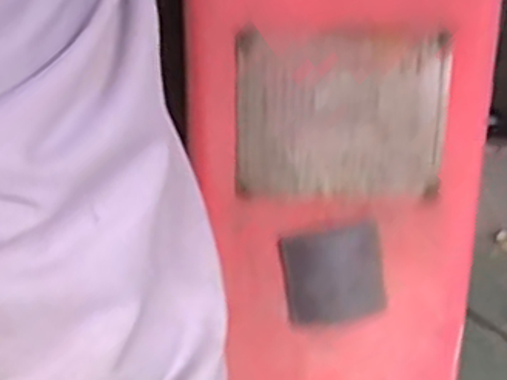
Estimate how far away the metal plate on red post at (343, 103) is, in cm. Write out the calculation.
Edges: (236, 114), (447, 114)
Real span ≈ 12.0 cm
Span in the image = 447 - 236 = 211 px
Focal length ≈ 880 px
Depth = focal length · real span / span in the image = 880 · 12.0 / 211 = 50.0 cm
